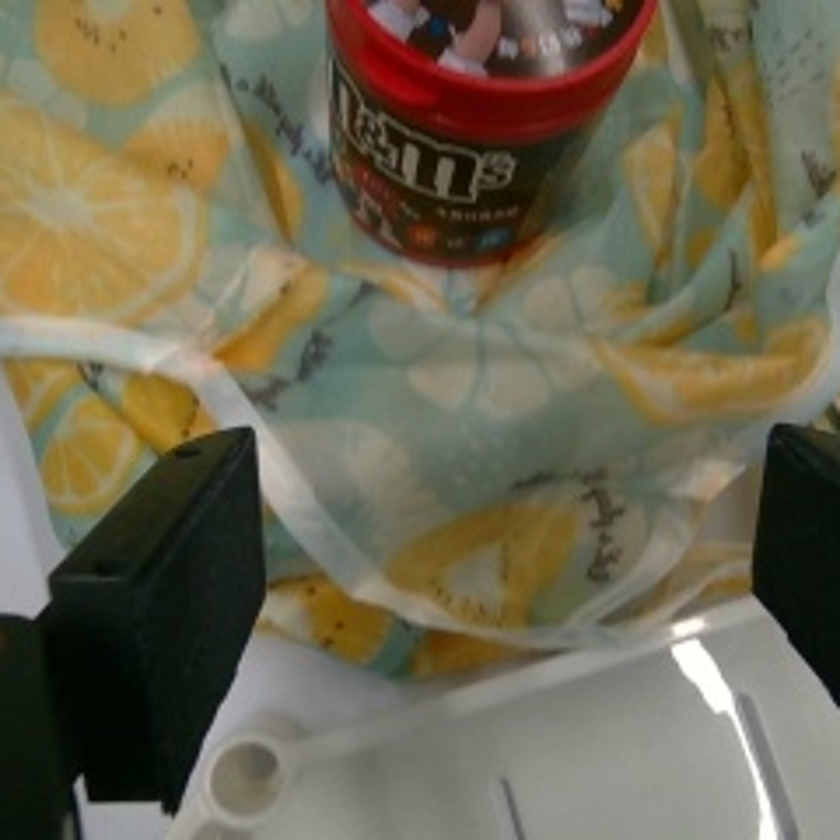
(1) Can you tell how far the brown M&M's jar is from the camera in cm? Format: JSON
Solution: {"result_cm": 14.5}
